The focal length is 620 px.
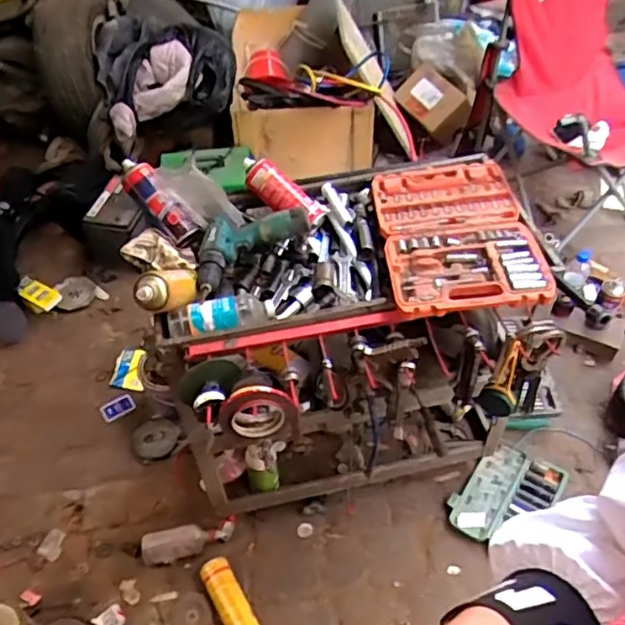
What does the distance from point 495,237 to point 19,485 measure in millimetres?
1391

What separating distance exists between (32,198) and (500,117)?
1.69m

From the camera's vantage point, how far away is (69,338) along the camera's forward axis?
1888mm

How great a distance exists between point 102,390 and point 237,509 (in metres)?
0.60

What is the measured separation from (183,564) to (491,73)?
165.2 centimetres

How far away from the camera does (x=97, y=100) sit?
80.14 inches

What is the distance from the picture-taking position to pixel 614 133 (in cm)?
185.6

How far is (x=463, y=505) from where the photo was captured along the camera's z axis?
59.70 inches

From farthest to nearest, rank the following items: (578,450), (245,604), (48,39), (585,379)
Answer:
(48,39) → (585,379) → (578,450) → (245,604)

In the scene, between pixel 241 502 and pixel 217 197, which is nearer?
pixel 217 197

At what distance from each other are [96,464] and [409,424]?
0.84m

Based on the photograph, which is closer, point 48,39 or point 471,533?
point 471,533

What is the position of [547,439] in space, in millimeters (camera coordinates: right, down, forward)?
(621, 337, 1630)

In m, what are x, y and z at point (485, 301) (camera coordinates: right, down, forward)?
(0.269, -0.016, 0.955)

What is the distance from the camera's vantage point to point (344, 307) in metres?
1.01

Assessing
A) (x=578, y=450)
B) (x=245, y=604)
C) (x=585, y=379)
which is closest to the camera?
(x=245, y=604)

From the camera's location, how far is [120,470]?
163.2 centimetres

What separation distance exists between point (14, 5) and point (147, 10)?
421 mm

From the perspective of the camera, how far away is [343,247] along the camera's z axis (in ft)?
3.70

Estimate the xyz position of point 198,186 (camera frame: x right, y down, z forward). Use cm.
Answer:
(-20.3, -22.4, 110.0)

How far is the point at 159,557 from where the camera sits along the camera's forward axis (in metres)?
1.44

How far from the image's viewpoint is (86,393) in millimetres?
1779

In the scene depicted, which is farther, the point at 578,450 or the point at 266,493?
the point at 578,450
